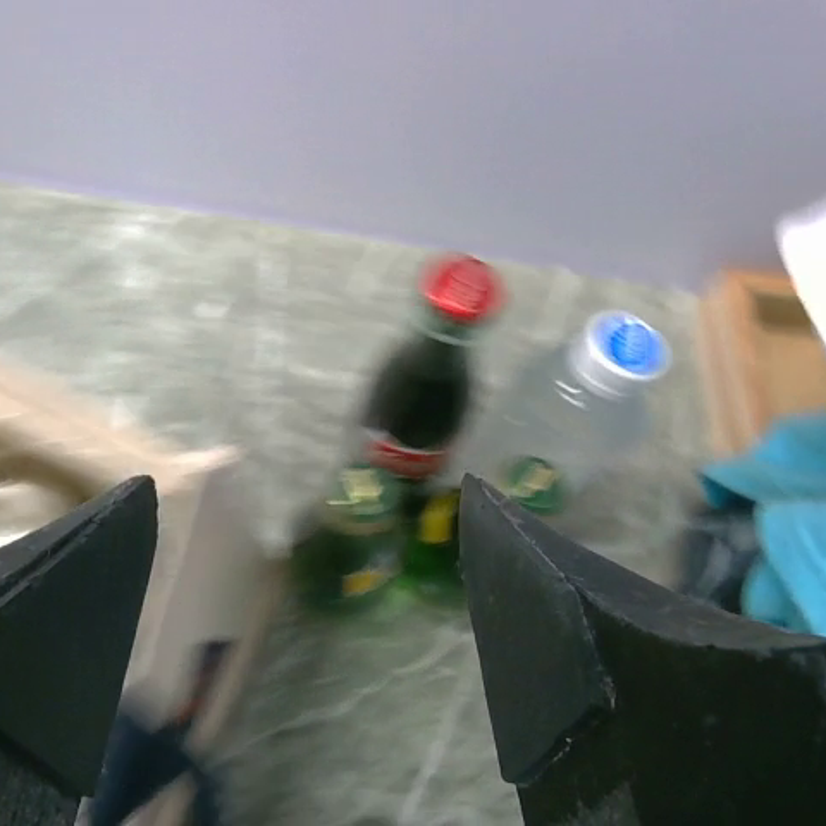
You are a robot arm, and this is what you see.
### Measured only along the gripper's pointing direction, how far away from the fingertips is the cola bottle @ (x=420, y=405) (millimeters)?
109 mm

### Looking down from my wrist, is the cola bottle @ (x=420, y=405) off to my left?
no

